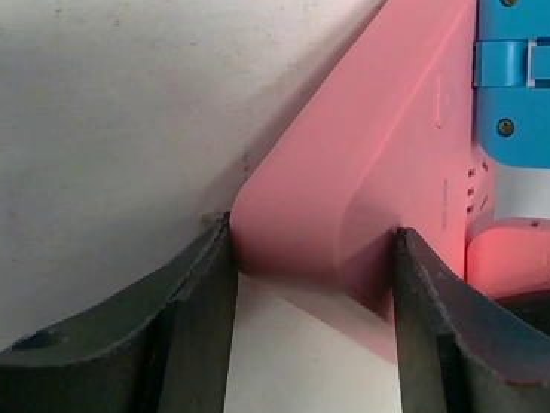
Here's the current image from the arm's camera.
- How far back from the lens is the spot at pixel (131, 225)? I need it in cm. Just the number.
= 14.8
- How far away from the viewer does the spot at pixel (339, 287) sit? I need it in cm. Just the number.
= 13.0
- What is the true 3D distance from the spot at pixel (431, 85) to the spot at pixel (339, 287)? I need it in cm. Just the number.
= 6.3
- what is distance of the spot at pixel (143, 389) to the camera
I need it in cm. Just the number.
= 8.1
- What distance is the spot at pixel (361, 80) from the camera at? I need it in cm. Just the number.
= 15.7
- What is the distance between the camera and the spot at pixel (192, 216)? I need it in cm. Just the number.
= 15.9
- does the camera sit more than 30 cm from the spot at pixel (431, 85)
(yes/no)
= no
